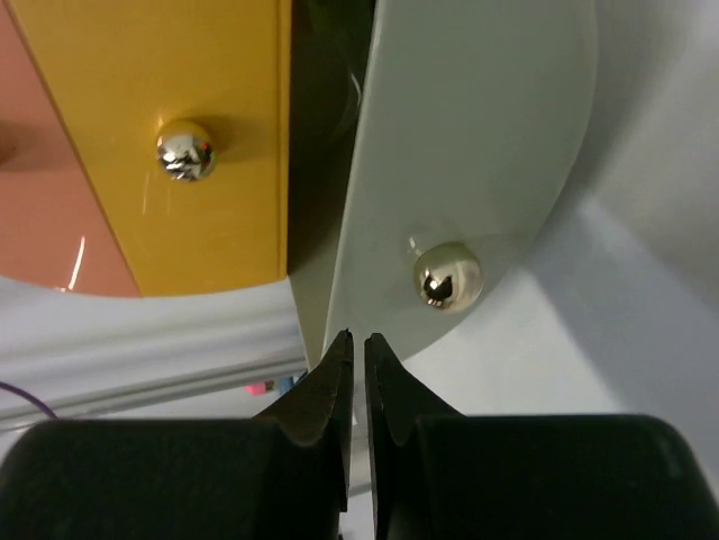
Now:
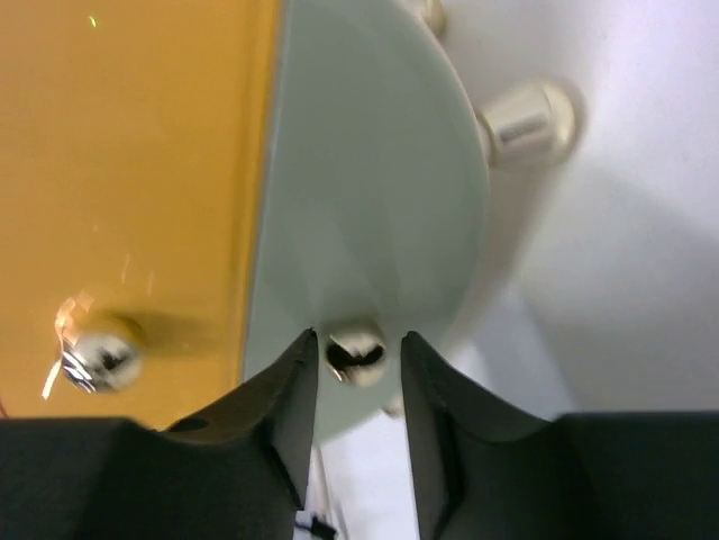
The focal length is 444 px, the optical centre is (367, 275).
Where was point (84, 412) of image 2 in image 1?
[171, 222]
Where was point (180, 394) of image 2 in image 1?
[243, 197]
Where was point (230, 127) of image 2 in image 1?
out of view
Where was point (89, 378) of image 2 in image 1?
[181, 168]
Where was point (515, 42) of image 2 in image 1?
out of view
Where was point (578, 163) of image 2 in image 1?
out of view
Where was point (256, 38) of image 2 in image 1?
out of view
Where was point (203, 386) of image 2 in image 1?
[261, 187]
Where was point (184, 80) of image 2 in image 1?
out of view
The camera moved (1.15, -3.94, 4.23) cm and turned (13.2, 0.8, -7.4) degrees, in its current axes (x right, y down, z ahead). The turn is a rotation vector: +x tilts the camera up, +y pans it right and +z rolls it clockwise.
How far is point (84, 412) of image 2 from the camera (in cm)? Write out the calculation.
Same point in image 1: (171, 222)
Lens distortion: small
With the camera's turn undone = (171, 222) rotated by (-13.2, -0.8, 7.4) degrees = (167, 299)
Shift in y = 299 − 412 = -113 px
Pixels from centre = 299 − 275 = 24 px
Depth = (focal length × move down − pixels from centre × move ahead) ÷ shift = (444 × (-3.94) − 24 × 4.23) ÷ (-113) = (-1749.36 − 101.52) ÷ (-113) = -1850.88 ÷ (-113) = 16.4 cm
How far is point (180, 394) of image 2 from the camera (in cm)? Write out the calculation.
Same point in image 1: (243, 197)
Lens distortion: small
With the camera's turn undone = (243, 197) rotated by (-13.2, -0.8, 7.4) degrees = (243, 284)
Shift in y = 284 − 394 = -110 px
Pixels from centre = 284 − 275 = 9 px
Depth = (focal length × move down − pixels from centre × move ahead) ÷ shift = (444 × (-3.94) − 9 × 4.23) ÷ (-110) = (-1749.36 − 38.07) ÷ (-110) = -1787.43 ÷ (-110) = 16.2 cm
